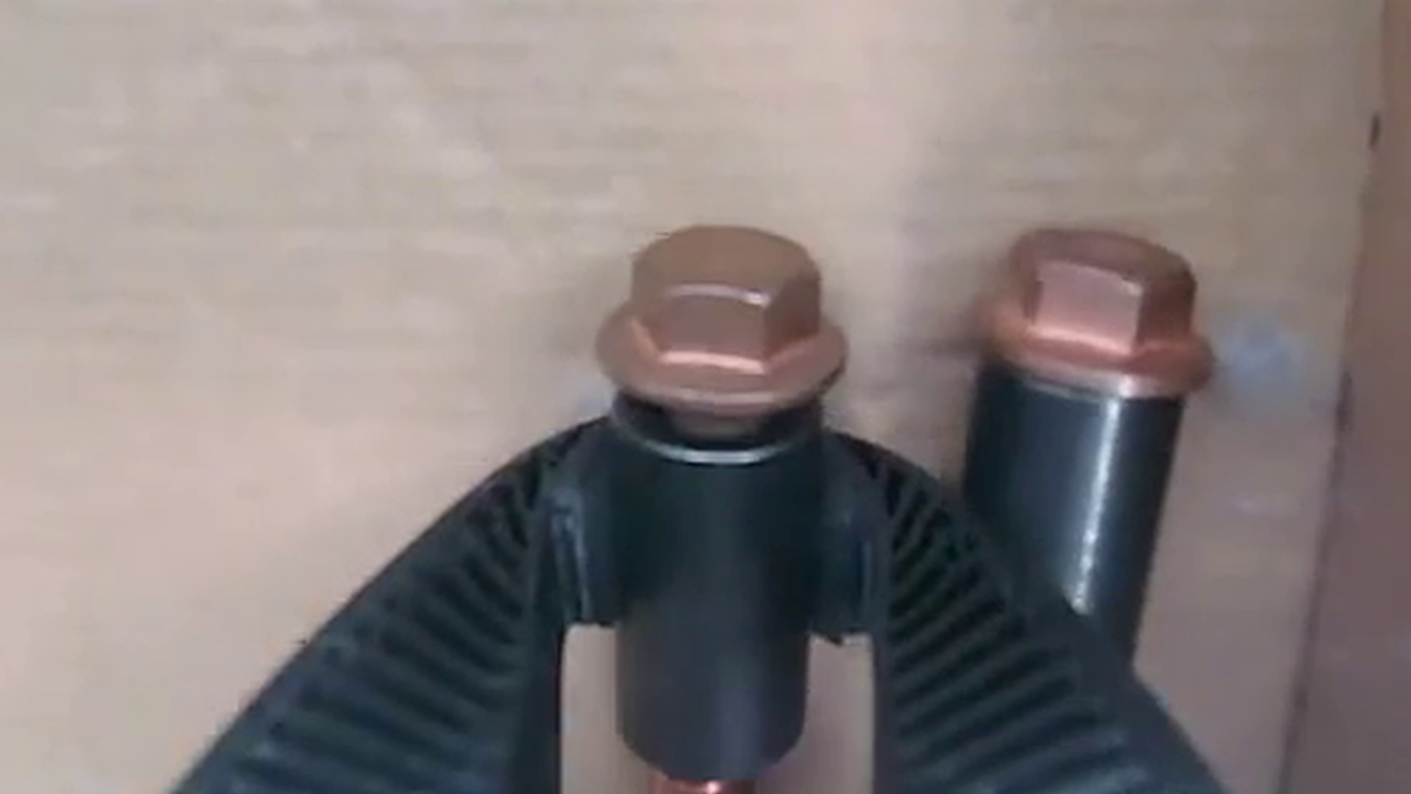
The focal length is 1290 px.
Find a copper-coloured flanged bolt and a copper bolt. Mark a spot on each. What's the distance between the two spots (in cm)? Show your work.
Copper-coloured flanged bolt: at (721, 333), depth: about 10.6 cm
Copper bolt: at (1092, 307), depth: about 11.3 cm
Gap in the image plane: about 3.2 cm
Depth gap = 11.3 - 10.6 = 0.7 cm
Distance = sqrt(gap in the image plane^2 + depth gap^2) = sqrt(3.2^2 + 0.7^2) = 3.3 cm
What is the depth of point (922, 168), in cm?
13.0
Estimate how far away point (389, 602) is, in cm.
9.7
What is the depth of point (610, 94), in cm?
13.0
